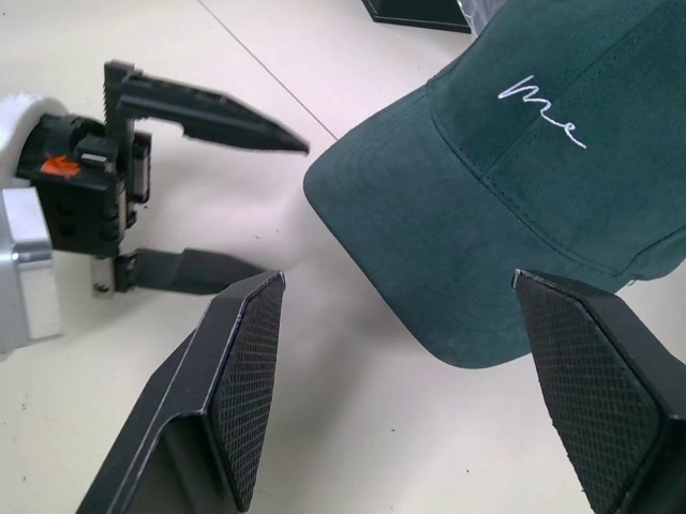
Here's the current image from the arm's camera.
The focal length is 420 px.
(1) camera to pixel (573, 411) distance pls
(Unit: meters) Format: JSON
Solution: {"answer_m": 0.076}
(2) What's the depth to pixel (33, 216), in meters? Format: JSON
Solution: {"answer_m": 0.113}
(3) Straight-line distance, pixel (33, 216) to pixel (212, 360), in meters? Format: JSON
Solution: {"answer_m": 0.083}
